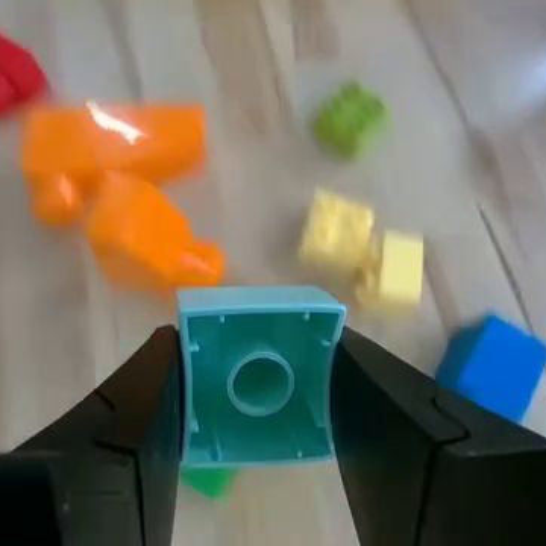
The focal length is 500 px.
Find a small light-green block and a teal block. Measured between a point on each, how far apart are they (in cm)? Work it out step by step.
Small light-green block: at (349, 117), depth: about 27.3 cm
Teal block: at (254, 390), depth: about 9.4 cm
Gap across the image: about 12.7 cm
Depth gap = 27.3 - 9.4 = 17.9 cm
Total distance = sqrt(gap across the image^2 + depth gap^2) = sqrt(12.7^2 + 17.9^2) = 21.9 cm
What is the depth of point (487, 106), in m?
0.302
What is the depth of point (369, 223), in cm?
25.1
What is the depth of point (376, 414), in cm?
7.5
